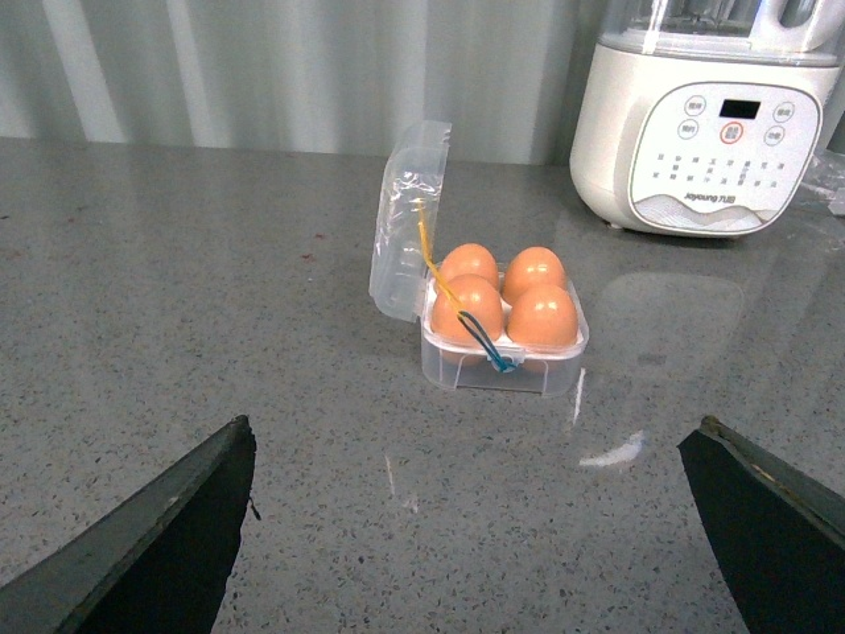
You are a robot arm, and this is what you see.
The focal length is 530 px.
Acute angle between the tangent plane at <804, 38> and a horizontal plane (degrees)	67
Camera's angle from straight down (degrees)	59
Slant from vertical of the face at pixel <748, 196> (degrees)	0
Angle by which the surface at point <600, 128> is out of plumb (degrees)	1
